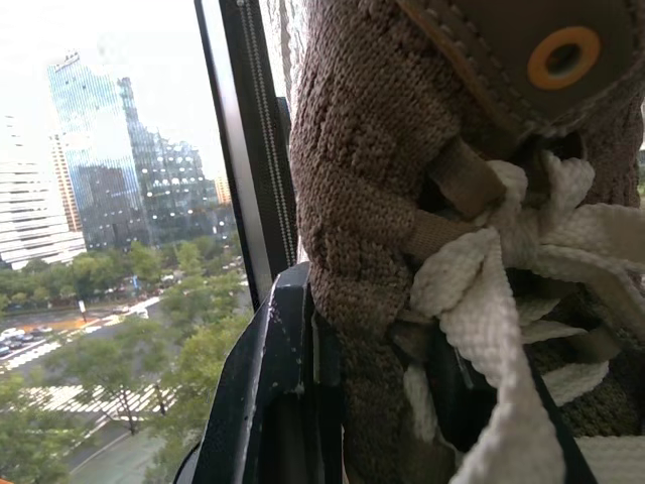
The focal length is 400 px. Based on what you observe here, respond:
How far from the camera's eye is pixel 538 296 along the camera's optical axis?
7.4 cm

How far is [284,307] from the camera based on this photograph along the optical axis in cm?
6.9

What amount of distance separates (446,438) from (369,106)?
0.06 metres

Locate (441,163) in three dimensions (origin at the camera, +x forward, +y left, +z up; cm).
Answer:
(6.5, -1.9, 1.3)

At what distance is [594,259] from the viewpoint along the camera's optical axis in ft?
0.22

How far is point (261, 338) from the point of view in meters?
0.07

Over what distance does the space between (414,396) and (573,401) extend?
36mm

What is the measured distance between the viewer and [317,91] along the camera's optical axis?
0.07m

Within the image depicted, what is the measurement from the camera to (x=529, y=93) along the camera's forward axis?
0.06 metres

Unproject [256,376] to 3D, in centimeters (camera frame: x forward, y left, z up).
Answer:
(6.3, 1.1, -2.2)

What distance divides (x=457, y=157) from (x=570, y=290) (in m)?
0.03

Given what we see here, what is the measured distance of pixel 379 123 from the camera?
63mm

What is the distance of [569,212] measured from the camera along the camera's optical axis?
0.07 m

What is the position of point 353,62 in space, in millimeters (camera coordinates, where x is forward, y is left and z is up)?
(62, -4, 28)

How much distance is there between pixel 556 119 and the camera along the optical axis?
2.49 inches

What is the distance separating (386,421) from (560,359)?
0.04 meters

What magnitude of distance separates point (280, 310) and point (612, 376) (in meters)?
0.07
